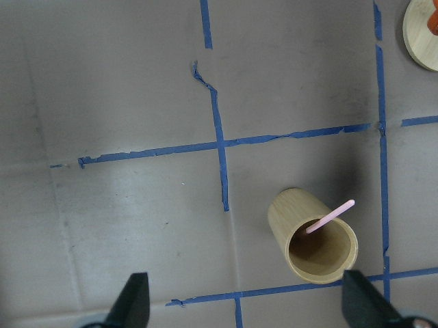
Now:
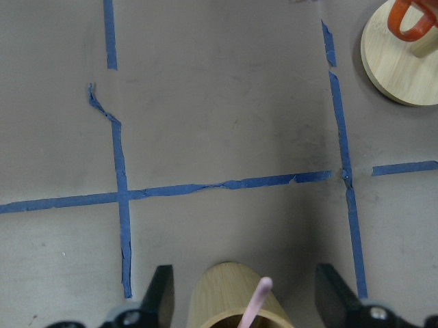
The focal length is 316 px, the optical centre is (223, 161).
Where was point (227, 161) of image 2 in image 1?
[294, 118]
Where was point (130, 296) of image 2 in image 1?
[228, 210]
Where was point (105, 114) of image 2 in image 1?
[206, 84]
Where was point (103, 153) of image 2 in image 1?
[205, 114]
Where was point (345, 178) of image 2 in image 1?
[381, 128]
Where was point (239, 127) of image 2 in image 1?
[304, 92]
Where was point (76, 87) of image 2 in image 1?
[182, 64]
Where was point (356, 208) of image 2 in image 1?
[386, 150]
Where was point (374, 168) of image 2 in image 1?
[402, 120]
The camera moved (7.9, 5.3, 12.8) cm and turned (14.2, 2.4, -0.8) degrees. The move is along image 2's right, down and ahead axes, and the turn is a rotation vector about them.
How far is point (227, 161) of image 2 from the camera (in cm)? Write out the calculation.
Same point in image 1: (294, 118)
Lens distortion: small
Without the rotation = (294, 118) rotated by (-14.2, -2.4, 0.8) degrees = (280, 198)
Parallax in x = 280 - 227 = 53 px
Pixels from centre = 280 - 223 = 57 px
Depth = (focal length * move right - pixels from centre * move ahead) / parallax = (316 * 7.9 - 57 * 12.8) / 53 = (2496.4 - 729.6) / 53 = 1766.8 / 53 = 33.3 cm
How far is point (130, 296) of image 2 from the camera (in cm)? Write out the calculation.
Same point in image 1: (228, 210)
Lens distortion: small
Without the rotation = (228, 210) rotated by (-14.2, -2.4, 0.8) degrees = (213, 295)
Parallax in x = 213 - 130 = 83 px
Pixels from centre = 213 - 223 = -10 px
Depth = (focal length * move right - pixels from centre * move ahead) / parallax = (316 * 7.9 - (-10) * 12.8) / 83 = (2496.4 - (-128)) / 83 = 2624.4 / 83 = 31.6 cm
